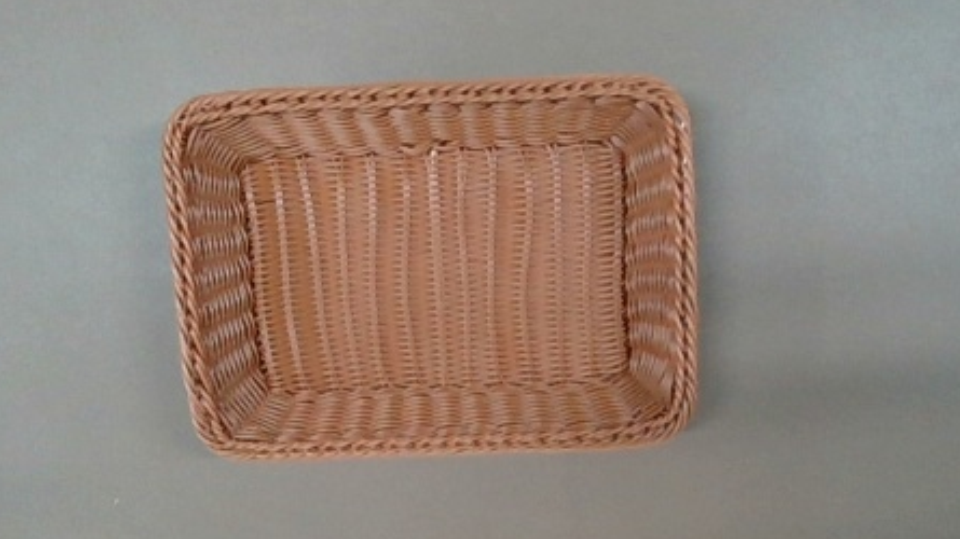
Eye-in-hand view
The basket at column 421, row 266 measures 0.24 m across.
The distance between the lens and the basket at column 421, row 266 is 0.61 m.
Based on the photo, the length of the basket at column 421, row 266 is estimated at 0.34 m.
